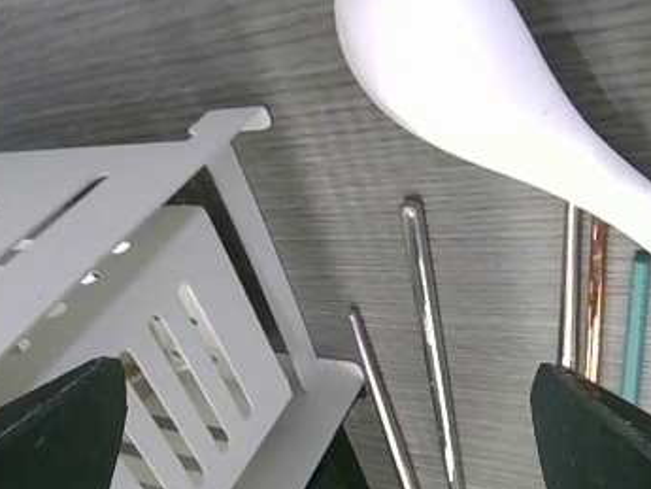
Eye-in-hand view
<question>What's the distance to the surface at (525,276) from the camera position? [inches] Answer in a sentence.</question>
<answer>From the viewpoint of this photo, the surface at (525,276) is 8.0 inches away.</answer>
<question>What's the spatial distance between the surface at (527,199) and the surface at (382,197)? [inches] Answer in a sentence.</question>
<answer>The distance separating the surface at (527,199) and the surface at (382,197) is roughly 1.6 inches.</answer>
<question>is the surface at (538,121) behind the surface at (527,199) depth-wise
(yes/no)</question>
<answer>No.</answer>
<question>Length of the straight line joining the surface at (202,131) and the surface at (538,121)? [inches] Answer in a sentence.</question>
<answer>The segment joining the surface at (202,131) and the surface at (538,121) has a length of 3.7 inches.</answer>
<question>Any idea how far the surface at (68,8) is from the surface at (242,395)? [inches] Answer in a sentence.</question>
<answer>distance from the surface at (68,8) to the surface at (242,395) is roughly 5.0 inches</answer>
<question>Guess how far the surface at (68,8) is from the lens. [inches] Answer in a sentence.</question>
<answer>Looking through the camera, the surface at (68,8) is about 8.7 inches away.</answer>
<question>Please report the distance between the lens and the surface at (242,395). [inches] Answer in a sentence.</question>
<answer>The estimated depth of the surface at (242,395) from the camera is 8.9 inches.</answer>
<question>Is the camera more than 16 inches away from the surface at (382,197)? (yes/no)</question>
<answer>No.</answer>
